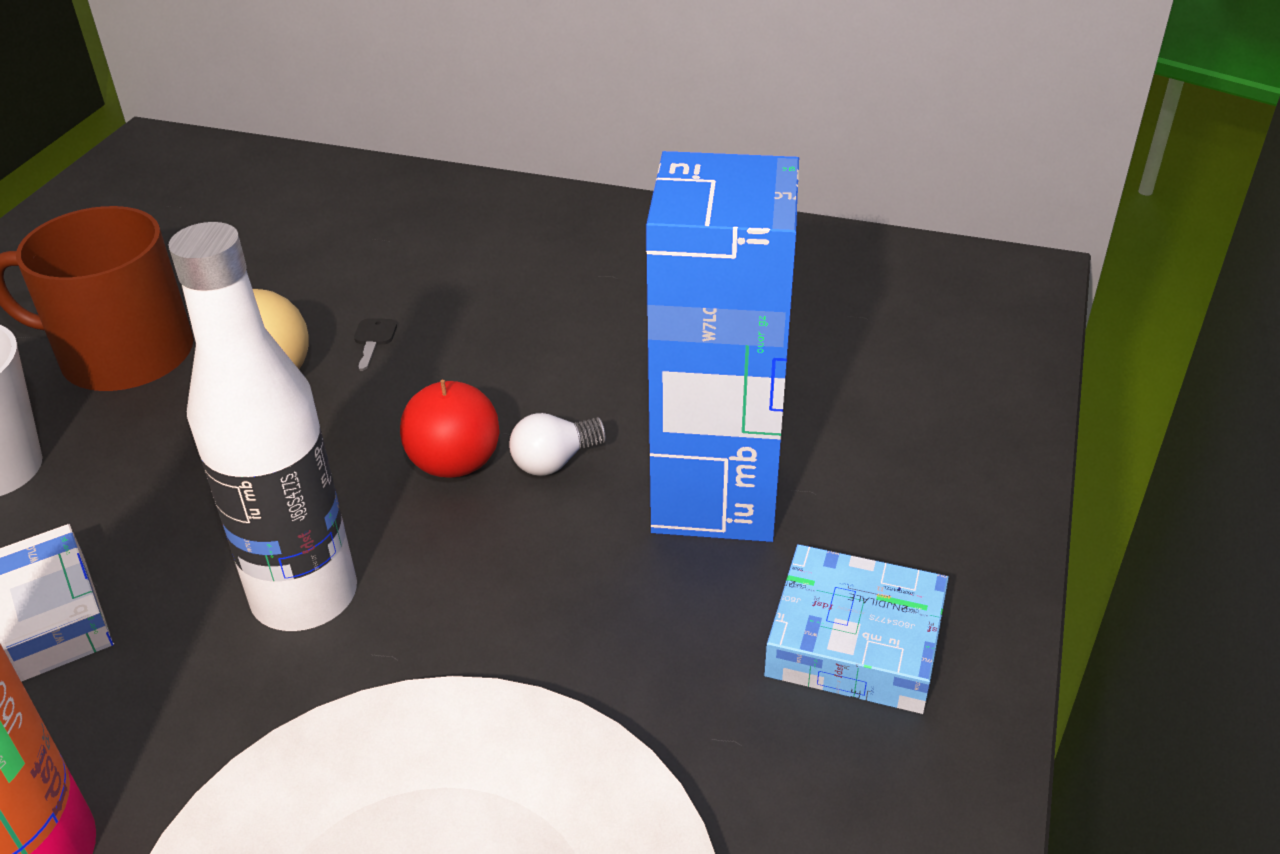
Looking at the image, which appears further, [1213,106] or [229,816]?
[1213,106]

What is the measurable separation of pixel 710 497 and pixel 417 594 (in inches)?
6.84

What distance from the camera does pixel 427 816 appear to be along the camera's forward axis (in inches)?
23.30

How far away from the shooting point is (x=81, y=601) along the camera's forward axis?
667 millimetres

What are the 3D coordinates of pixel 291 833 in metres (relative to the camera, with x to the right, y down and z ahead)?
(-0.162, 0.189, 0.583)

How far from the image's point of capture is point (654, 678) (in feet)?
2.153

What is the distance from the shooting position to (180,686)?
658mm

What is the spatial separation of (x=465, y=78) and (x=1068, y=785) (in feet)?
2.859

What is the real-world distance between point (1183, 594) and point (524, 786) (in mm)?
505

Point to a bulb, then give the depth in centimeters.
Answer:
[551, 441], 75.2 centimeters

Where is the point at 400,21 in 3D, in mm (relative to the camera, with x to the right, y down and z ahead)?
(-193, -326, 1009)

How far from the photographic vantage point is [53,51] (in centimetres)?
285.1

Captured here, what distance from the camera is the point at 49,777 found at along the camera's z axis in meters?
0.544

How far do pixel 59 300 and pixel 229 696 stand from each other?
309mm

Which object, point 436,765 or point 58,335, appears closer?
point 436,765

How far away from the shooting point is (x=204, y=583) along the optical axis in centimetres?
71.3

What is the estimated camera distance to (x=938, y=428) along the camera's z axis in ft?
2.637

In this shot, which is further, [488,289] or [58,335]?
[488,289]
